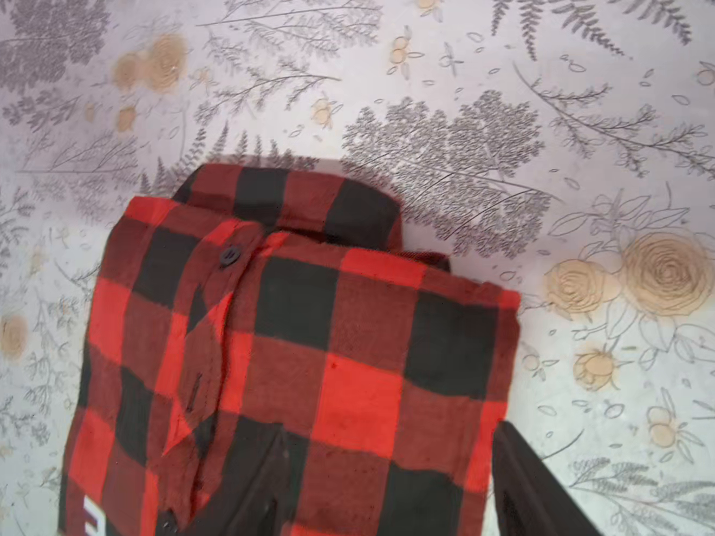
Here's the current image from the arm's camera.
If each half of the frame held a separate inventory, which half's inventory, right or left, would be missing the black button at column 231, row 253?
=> right
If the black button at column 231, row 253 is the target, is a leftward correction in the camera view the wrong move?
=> no
